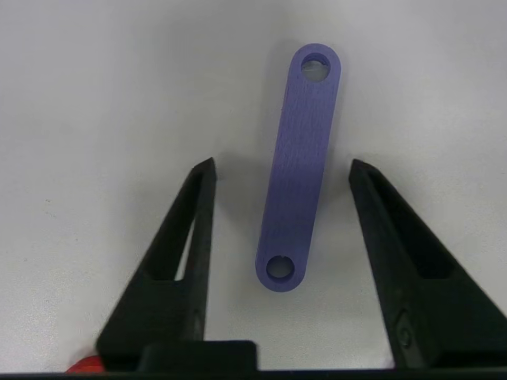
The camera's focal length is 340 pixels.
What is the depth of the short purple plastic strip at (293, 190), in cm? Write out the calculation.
True size ≈ 8.7 cm
Opposite edges: (276, 291), (319, 44)
Apparent size = √((319 - 276)² + (291 - 44)²) = 251 px
Depth = focal length × true size / apparent size = 340 × 8.7 / 251 = 11.8 cm
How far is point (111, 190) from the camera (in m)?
0.131
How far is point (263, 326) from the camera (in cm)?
13.0
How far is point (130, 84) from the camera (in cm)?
13.1
